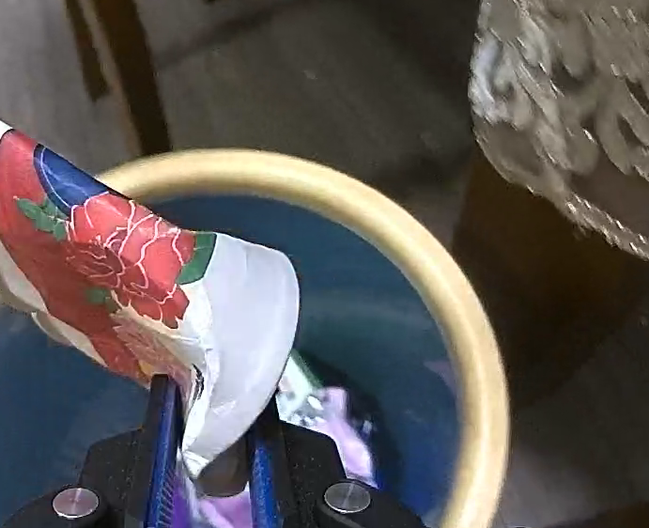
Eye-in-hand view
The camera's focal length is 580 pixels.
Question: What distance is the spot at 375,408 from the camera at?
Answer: approximately 36.9 cm

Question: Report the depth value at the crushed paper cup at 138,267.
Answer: approximately 8.2 cm

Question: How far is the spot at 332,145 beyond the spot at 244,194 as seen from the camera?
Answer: approximately 35.2 cm

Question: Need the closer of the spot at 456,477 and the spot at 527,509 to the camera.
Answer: the spot at 456,477

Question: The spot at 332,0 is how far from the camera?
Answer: approximately 77.7 cm

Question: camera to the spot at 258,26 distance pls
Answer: approximately 75.2 cm

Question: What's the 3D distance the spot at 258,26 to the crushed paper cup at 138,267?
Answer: approximately 74.9 cm

